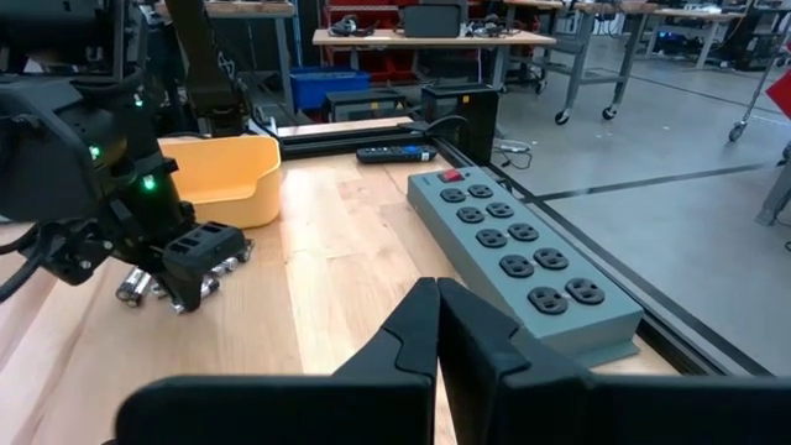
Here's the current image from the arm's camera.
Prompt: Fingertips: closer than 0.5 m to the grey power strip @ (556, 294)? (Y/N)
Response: Y

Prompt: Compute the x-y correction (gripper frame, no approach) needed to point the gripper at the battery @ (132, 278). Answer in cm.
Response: left 28 cm, down 14 cm

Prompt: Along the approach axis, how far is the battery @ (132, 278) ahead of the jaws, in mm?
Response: approximately 260 mm

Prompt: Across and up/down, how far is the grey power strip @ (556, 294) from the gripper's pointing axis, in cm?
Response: right 13 cm, down 12 cm

